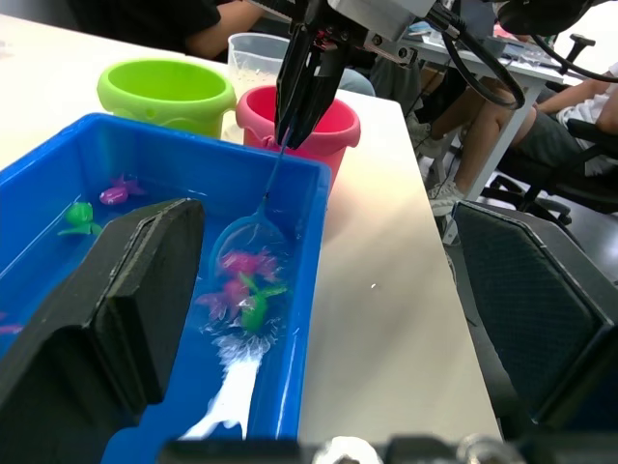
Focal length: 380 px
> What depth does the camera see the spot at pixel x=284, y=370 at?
About 14.6 centimetres
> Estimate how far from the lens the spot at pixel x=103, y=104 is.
About 30.5 centimetres
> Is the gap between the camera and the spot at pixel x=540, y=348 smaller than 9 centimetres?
Yes
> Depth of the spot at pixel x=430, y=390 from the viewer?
About 23.9 centimetres
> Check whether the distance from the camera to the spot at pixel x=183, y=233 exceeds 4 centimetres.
Yes
